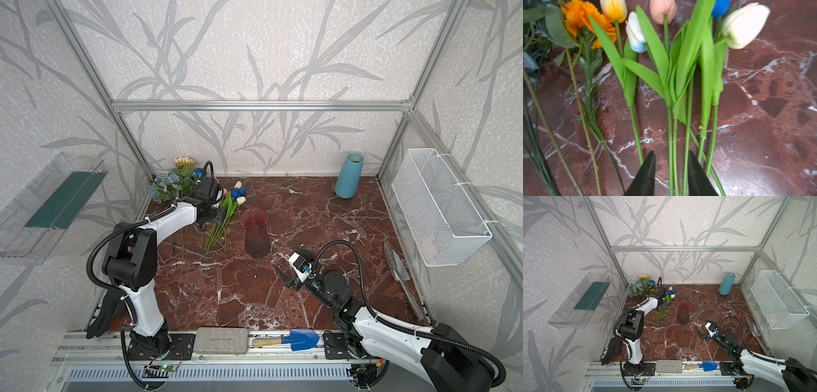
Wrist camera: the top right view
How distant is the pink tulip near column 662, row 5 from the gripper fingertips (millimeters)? 159mm
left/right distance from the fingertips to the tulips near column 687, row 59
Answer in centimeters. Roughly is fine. Right: 2cm
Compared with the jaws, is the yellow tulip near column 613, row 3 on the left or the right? Left
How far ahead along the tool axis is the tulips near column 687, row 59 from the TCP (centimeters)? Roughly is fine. 6cm
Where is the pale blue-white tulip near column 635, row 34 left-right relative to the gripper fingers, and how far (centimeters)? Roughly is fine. Left: 4cm
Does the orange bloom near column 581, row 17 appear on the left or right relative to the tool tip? Left
